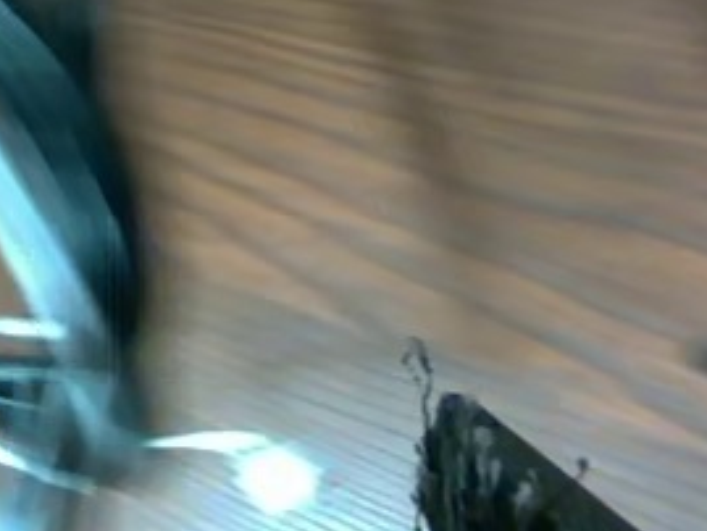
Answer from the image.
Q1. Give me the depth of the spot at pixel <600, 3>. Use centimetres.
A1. 27.1 centimetres

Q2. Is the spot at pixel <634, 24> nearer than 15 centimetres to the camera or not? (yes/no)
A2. No

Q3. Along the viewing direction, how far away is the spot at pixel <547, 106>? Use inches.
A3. 10.7 inches

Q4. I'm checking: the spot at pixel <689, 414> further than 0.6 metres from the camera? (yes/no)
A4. No

